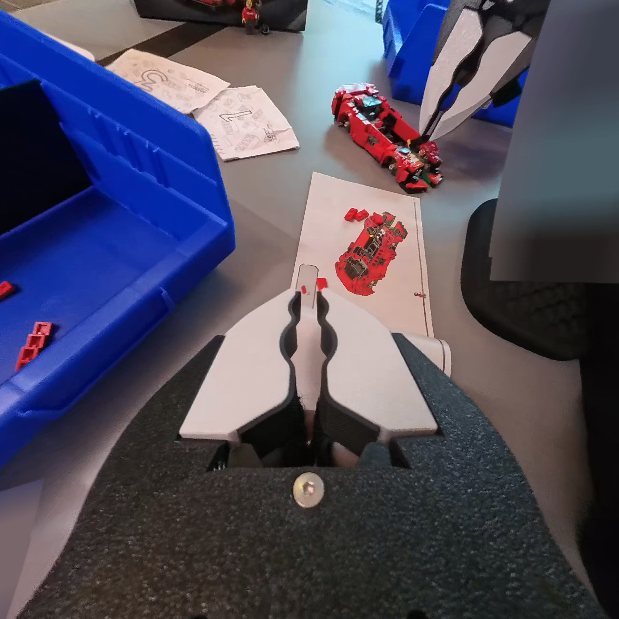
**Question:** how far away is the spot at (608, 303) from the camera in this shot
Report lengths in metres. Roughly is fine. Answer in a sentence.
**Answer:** From the viewpoint of this photo, the spot at (608, 303) is 0.24 m away.

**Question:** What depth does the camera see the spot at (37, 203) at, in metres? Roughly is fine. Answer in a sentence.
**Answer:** Seen from the camera, the spot at (37, 203) lies at a depth of 0.20 m.

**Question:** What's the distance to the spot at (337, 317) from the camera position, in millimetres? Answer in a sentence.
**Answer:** The spot at (337, 317) appears at a camera distance of 104 mm.

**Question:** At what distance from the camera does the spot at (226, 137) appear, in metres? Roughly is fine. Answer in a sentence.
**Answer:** The camera is separated from the spot at (226, 137) by 0.29 m.

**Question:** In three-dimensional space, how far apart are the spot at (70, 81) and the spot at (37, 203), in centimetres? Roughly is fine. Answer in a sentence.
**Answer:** A straight line from the spot at (70, 81) to the spot at (37, 203) would be 10 cm long.

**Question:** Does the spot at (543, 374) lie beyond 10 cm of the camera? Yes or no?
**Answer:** yes

